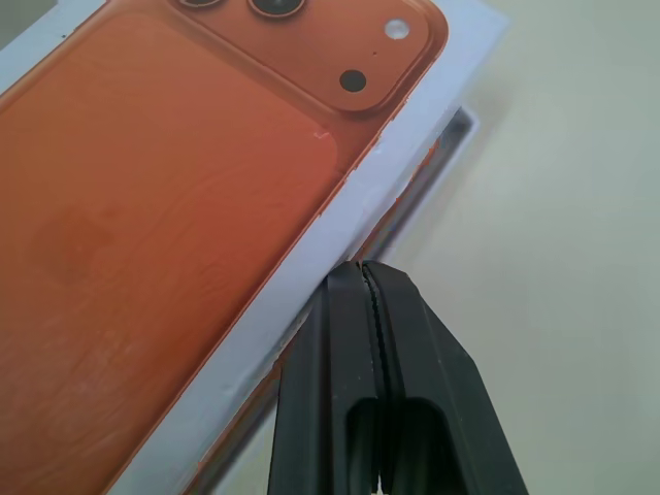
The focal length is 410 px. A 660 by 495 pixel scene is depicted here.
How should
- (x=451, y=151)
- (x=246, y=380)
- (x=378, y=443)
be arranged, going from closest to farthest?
(x=378, y=443) < (x=246, y=380) < (x=451, y=151)

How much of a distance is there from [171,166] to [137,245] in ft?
0.066

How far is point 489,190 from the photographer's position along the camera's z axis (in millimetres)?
150

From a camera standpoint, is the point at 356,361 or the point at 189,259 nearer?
the point at 356,361

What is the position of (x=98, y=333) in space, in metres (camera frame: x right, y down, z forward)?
(-0.047, 0.018, 0.083)

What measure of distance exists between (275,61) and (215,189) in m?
0.037

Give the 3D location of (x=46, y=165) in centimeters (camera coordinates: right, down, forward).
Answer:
(-6.4, -1.9, 9.3)

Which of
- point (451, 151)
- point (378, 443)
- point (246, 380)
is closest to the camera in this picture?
point (378, 443)

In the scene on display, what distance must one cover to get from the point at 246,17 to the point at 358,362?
94 millimetres

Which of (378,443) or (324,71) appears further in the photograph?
(324,71)

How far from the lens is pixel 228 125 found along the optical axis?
98 millimetres

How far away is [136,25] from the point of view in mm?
103

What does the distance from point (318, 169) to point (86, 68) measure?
63mm

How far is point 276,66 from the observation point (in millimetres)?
102

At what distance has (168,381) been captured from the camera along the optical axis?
81 mm

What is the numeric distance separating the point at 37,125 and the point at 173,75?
3.4 cm

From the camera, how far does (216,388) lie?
0.082 meters

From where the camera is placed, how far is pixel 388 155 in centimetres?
9.7

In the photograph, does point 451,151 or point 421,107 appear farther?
point 451,151

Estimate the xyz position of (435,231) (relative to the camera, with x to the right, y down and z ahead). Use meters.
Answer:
(0.039, -0.006, 0.144)

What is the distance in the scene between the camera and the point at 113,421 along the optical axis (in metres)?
0.079

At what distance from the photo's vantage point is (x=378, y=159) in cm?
9.7
